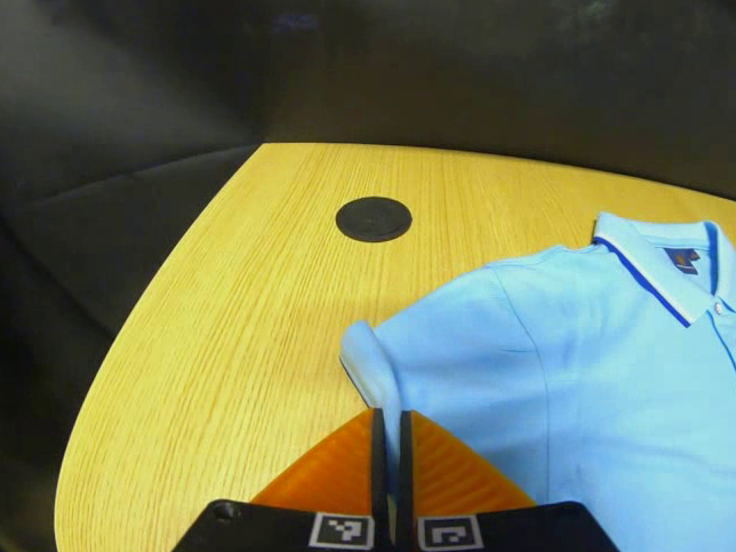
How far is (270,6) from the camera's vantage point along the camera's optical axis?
9.00 inches

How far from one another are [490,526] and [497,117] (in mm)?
342

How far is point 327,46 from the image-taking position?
0.857ft

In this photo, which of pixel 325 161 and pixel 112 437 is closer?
pixel 112 437

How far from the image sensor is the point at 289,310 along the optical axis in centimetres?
18.2

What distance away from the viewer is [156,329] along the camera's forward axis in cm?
17.3

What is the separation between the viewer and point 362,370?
149 mm

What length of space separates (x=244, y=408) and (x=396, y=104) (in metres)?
0.301

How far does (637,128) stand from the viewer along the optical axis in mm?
262

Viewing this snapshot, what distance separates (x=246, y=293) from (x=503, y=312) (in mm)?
137

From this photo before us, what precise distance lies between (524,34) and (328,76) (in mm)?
179

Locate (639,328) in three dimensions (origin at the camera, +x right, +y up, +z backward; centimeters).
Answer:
(15.8, -3.6, -16.9)

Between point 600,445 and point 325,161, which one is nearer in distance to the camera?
point 600,445

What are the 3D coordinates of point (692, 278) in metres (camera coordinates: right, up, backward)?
(0.240, -0.003, -0.193)

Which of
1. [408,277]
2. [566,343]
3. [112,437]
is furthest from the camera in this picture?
[408,277]

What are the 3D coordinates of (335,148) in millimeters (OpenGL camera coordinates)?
(-33, 137, -327)

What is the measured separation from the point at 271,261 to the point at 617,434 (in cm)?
21.4

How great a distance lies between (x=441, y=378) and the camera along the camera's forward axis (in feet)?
0.501

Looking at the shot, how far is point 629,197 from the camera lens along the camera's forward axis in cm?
26.4

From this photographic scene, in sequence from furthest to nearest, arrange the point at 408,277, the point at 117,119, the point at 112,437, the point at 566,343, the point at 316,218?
the point at 117,119 > the point at 316,218 > the point at 408,277 > the point at 566,343 > the point at 112,437

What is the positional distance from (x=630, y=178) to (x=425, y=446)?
14.05 inches

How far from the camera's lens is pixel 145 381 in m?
0.149

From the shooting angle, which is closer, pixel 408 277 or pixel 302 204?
pixel 408 277
